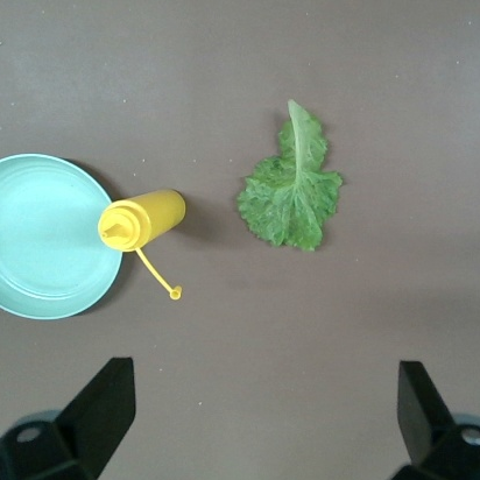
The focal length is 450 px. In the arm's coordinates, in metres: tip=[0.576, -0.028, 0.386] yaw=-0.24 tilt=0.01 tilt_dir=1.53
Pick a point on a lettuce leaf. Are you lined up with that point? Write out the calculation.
Lettuce leaf: pixel (288, 199)
Spot straight below the gripper: (288, 222)
Gap right in the image ≈ 0.000 m
Gap up in the image ≈ 0.028 m
Image right, in the arm's axes = (cos(yaw), sin(yaw)) = (cos(-0.24), sin(-0.24)) = (0.971, -0.238)
Image up, in the arm's axes = (-sin(yaw), cos(yaw)) = (0.238, 0.971)
Move = gap right × image right + gap up × image up = 0.000 × (0.971, -0.238) + 0.028 × (0.238, 0.971) = (0.007, 0.027) m
New position = tip + move = (0.576, -0.028) + (0.007, 0.027) = (0.583, -0.001) m
Length of the move = √(0.007² + 0.027²) = 0.028 m
Lined up (within 0.02 m)? 0.028 ≥ 0.02, so no
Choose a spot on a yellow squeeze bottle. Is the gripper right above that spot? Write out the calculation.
Yellow squeeze bottle: pixel (132, 221)
Spot straight below the gripper: (288, 222)
Gap right in the image ≈ -0.133 m
Gap up in the image ≈ 0.023 m
Image right, in the arm's axes = (cos(yaw), sin(yaw)) = (cos(-0.24), sin(-0.24)) = (0.971, -0.238)
Image up, in the arm's axes = (-sin(yaw), cos(yaw)) = (0.238, 0.971)
Move = gap right × image right + gap up × image up = -0.133 × (0.971, -0.238) + 0.023 × (0.238, 0.971) = (-0.124, 0.054) m
New position = tip + move = (0.576, -0.028) + (-0.124, 0.054) = (0.452, 0.026) m
Length of the move = √((-0.124)² + 0.054²) = 0.135 m
Lined up (within 0.02 m)? 0.135 ≥ 0.02, so no
